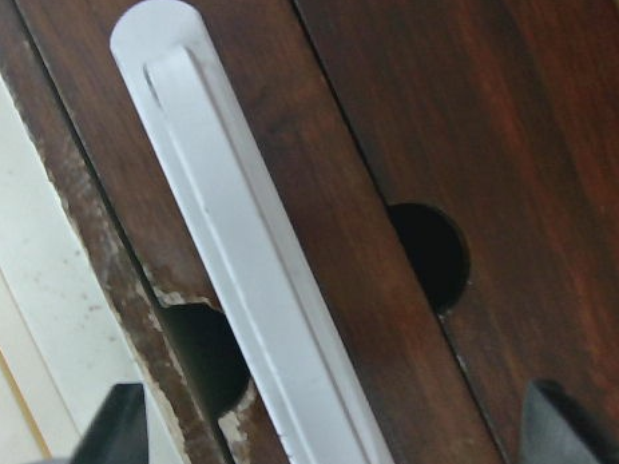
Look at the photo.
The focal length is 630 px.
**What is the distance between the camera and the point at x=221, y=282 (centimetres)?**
16.6 cm

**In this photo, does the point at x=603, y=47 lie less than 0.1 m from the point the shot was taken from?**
Nope

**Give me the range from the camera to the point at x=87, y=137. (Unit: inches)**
7.6 in

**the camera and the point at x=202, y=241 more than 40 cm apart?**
Nope

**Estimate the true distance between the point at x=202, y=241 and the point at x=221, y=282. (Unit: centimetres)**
1.2 cm

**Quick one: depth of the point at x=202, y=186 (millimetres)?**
162 mm

